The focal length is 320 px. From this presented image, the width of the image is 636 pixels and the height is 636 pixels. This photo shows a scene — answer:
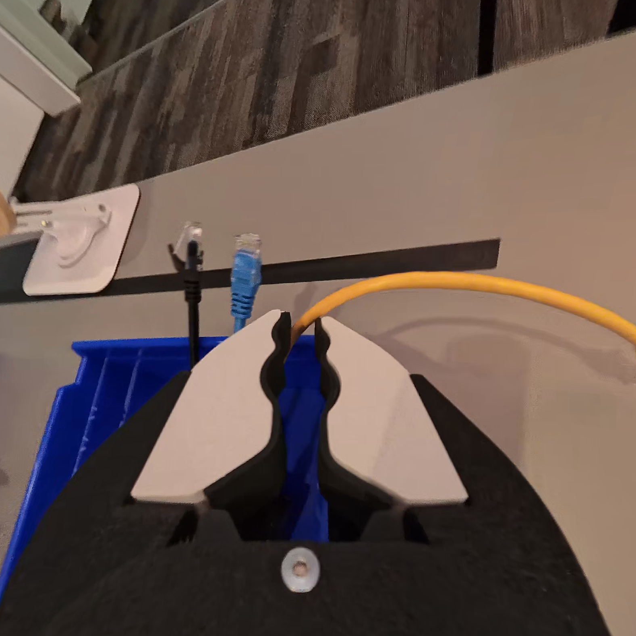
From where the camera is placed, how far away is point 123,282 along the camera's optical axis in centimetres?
41.1

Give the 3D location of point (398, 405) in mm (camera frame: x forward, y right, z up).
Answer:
(83, 20, -23)

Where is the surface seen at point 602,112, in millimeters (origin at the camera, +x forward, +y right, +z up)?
(254, 200, 143)

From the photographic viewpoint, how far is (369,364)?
9.8 centimetres

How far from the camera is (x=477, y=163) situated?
0.910ft

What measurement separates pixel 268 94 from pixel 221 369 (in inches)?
76.34

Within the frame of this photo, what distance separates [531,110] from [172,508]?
1.148ft

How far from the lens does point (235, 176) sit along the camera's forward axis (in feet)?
1.29

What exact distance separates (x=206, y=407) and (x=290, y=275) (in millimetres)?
240

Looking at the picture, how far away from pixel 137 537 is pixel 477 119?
1.158 ft

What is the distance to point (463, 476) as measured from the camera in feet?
0.21

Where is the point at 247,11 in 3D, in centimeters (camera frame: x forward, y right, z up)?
(206.9, -42.8, 179.4)

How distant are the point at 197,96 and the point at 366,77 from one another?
109.5 cm

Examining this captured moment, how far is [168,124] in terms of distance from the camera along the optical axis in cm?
201.2

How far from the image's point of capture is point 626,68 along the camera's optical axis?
25.8 centimetres

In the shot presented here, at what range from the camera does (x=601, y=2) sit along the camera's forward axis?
1114 millimetres

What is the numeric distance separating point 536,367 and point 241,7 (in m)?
2.76

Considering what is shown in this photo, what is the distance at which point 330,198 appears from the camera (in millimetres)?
325
